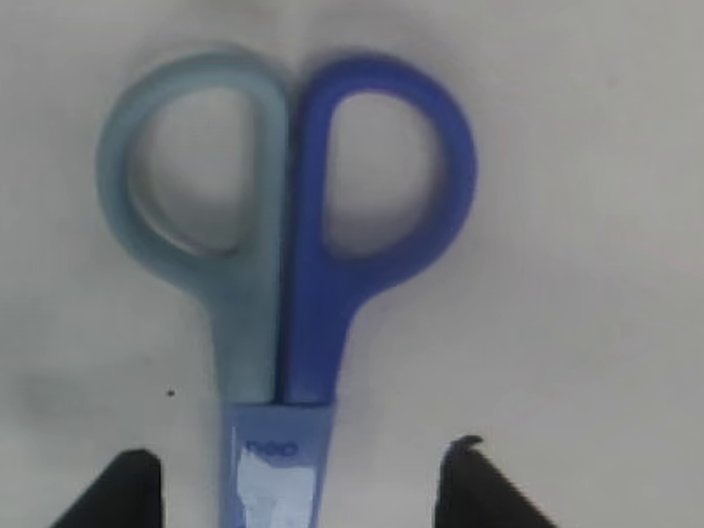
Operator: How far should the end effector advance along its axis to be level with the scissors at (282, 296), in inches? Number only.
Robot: 0.7
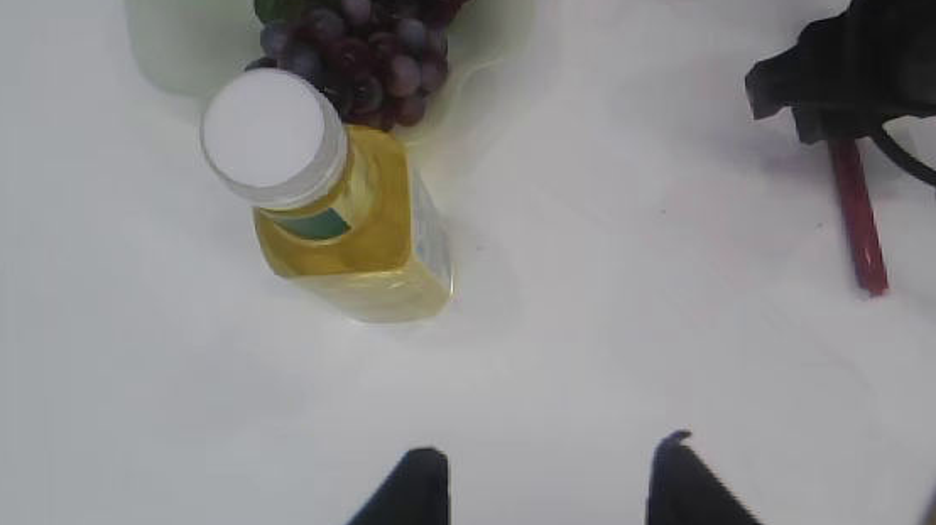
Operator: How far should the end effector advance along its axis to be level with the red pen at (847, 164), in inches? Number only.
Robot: 13.1
